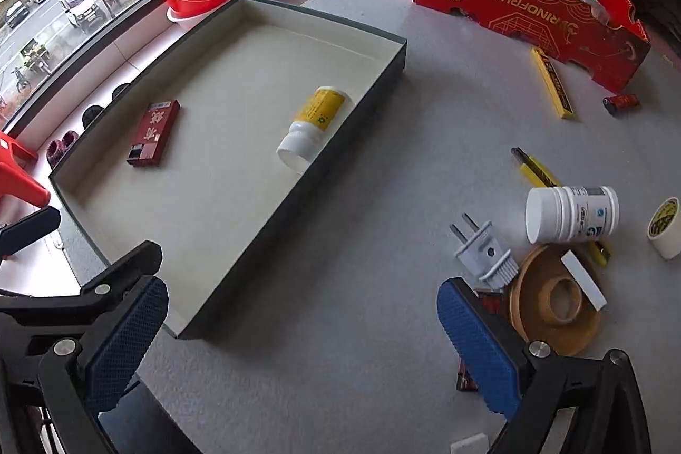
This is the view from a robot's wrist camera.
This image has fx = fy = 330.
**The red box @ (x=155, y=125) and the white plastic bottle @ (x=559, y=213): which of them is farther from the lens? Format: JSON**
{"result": "red box"}

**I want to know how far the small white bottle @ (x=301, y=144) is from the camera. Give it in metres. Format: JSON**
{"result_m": 0.214}

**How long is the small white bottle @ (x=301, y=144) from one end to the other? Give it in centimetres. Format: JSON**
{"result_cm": 6.6}

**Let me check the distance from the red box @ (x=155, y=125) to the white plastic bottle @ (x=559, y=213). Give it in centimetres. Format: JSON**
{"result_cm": 32.7}

